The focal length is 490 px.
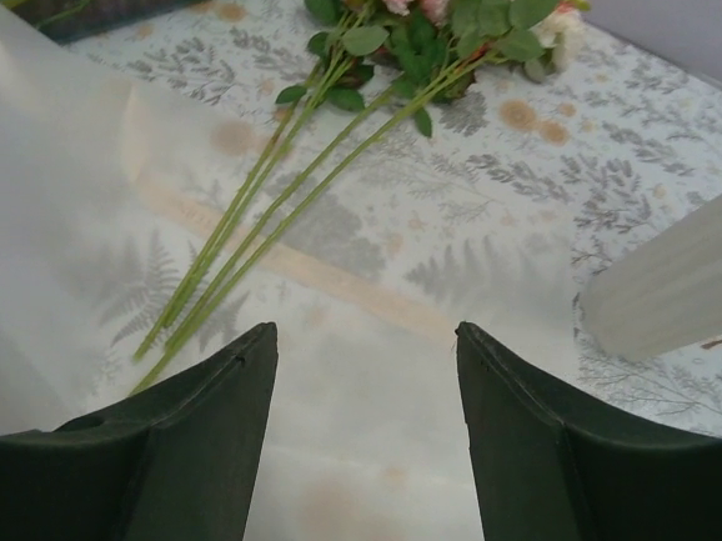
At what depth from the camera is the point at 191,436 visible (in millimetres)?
80

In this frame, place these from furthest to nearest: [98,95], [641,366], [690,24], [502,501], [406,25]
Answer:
[690,24]
[406,25]
[98,95]
[641,366]
[502,501]

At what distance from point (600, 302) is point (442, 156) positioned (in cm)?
19.5

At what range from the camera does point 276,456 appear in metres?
0.355

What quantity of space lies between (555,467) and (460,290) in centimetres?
35.7

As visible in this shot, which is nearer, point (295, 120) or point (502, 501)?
point (502, 501)

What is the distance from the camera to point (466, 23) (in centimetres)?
47.4

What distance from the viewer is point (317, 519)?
34.2cm

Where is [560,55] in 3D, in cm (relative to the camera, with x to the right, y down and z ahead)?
(20.8, -22.4, 50.4)

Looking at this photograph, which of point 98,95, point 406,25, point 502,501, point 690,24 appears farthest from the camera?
point 690,24

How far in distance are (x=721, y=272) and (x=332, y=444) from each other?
277 millimetres

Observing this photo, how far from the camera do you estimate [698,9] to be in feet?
1.721

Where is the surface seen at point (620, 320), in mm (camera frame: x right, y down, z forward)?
(202, 39, 375)

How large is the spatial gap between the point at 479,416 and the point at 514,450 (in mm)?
30

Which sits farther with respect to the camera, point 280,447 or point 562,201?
point 562,201

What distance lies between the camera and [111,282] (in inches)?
15.38

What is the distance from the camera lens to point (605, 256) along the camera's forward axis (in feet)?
1.474

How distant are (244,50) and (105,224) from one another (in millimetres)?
224

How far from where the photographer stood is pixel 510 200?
46.2 centimetres

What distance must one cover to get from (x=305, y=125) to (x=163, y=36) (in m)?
0.176

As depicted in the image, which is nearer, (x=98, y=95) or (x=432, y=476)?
(x=432, y=476)

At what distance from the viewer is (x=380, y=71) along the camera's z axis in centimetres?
50.5

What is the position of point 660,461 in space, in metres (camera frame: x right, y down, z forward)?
(0.027, 0.018, 0.044)
